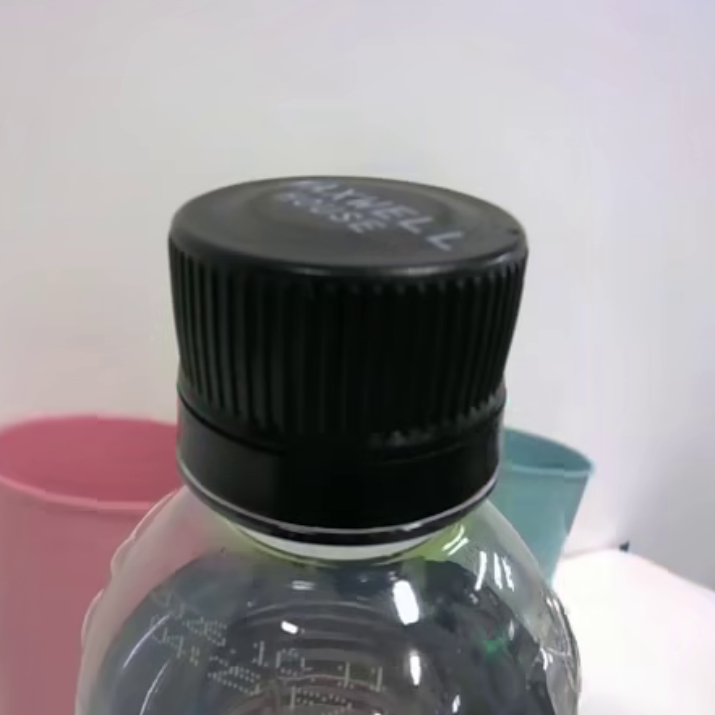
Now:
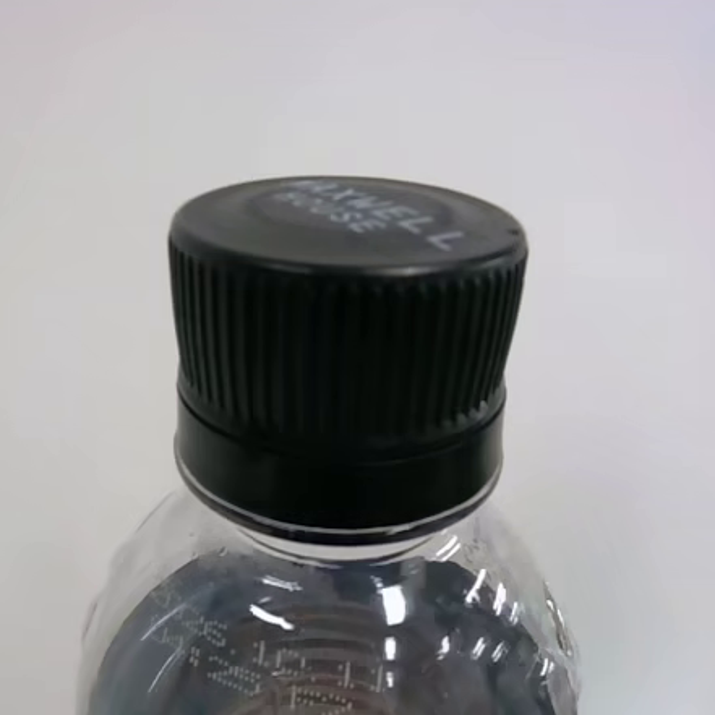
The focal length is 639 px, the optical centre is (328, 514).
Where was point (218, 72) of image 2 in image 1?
out of view
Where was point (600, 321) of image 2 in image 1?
[417, 9]
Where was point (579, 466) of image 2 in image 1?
[397, 155]
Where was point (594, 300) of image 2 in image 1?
out of view
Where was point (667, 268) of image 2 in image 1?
out of view
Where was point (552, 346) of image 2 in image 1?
[373, 26]
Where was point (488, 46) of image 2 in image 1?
out of view
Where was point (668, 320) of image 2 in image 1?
[476, 20]
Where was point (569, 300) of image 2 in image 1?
out of view
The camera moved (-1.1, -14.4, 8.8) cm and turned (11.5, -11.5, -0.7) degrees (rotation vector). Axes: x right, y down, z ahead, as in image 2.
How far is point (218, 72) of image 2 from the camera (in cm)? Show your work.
Same point in image 1: out of view, so can't triangulate
Depth ≈ 34.0 cm
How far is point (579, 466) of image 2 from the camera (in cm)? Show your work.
Same point in image 1: (397, 155)
Lens distortion: small
Without the rotation = (397, 155) rotated by (-11.5, 11.5, 0.7) degrees = (523, 299)
Shift in y = 299 − 466 = -167 px
Pixels from centre = 299 − 514 = -215 px
Depth = (focal length × move down − pixels from centre × move ahead) / shift = (639 × (-14.4) − (-215) × 8.8) / (-167) = (-9201.6 − (-1892)) / (-167) = -7309.6 / (-167) = 43.8 cm
